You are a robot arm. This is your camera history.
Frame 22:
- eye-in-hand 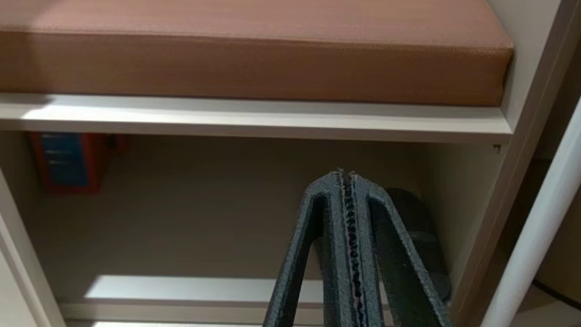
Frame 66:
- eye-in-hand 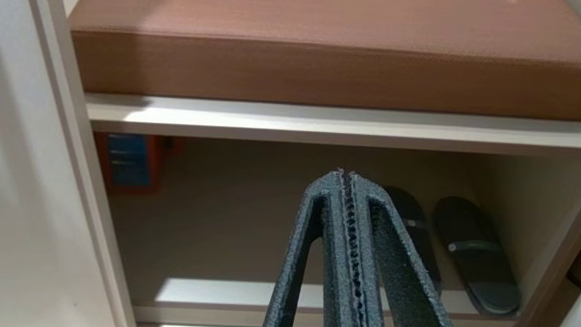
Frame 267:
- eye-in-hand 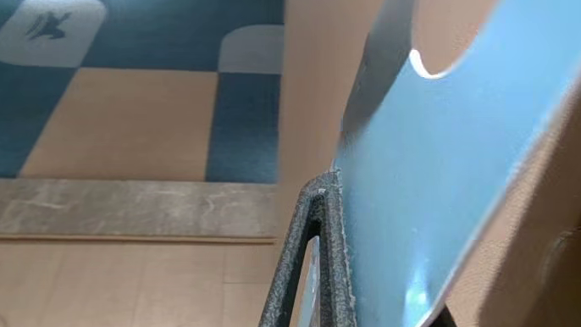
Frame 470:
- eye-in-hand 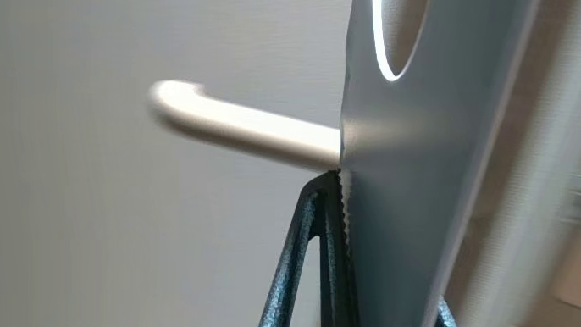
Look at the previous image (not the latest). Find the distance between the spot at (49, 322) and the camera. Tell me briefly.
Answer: Somewhere near 46.3 inches.
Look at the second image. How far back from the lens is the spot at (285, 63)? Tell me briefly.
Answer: About 27.6 inches from the camera.
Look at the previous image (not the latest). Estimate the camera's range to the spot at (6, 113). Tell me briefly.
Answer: That's 73.7 inches.
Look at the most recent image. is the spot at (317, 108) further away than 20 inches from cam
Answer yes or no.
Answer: no
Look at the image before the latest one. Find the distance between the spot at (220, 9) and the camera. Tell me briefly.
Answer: Around 105.1 inches.
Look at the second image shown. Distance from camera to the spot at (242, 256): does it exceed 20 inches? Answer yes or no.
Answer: yes
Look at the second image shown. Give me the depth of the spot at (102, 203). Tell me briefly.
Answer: Approximately 26.8 inches.
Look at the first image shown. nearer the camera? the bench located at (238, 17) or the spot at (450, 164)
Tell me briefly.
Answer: Looks like the bench located at (238, 17).
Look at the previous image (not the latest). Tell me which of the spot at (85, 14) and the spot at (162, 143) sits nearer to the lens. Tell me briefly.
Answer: The spot at (162, 143) is nearer.
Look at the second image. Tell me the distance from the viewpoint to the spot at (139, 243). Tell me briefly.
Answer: Estimated at 39.8 inches.
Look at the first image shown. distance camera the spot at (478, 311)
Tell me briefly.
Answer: Around 37.6 inches.
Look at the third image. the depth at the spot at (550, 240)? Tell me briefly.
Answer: Approximately 5.7 inches.
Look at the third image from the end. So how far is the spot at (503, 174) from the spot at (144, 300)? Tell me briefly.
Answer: 27.3 inches
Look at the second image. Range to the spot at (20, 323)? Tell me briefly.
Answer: Looks like 30.7 inches.
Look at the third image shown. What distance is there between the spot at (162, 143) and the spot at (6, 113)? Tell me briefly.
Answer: 23.0 inches or so.
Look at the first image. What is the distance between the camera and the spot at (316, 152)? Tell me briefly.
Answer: Close to 49.4 inches.
